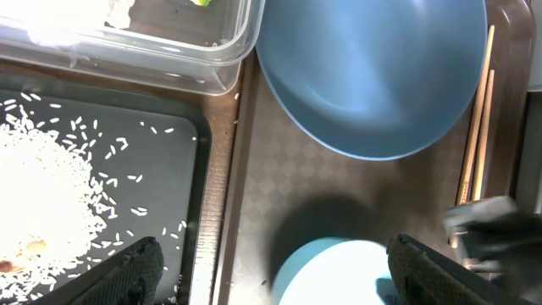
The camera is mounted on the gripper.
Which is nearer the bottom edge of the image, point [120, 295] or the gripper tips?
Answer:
point [120, 295]
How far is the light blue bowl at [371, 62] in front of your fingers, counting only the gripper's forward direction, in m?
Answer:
approx. 0.203 metres
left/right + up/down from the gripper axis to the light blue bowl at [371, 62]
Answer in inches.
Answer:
right 3.7 inches and up 1.4 inches
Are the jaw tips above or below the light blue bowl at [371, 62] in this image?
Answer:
below
